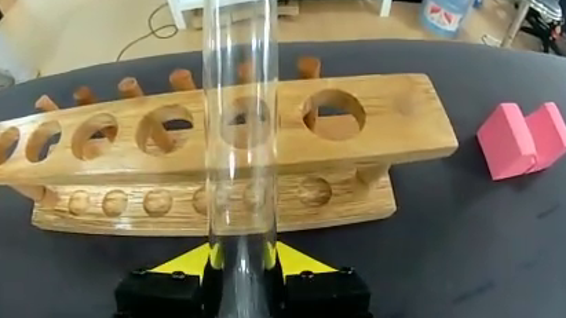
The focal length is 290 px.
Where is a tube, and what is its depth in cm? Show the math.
Pixel: (240, 53)
Edges: (207, 185), (276, 185)
Apparent size = 276 − 207 = 69 px
Physical size ≈ 2.1 cm
Distance = focal length × physical size / apparent size = 290 × 2.1 / 69 = 8.8 cm
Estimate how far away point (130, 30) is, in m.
1.586
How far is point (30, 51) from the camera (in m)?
1.715
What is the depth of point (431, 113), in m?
0.091
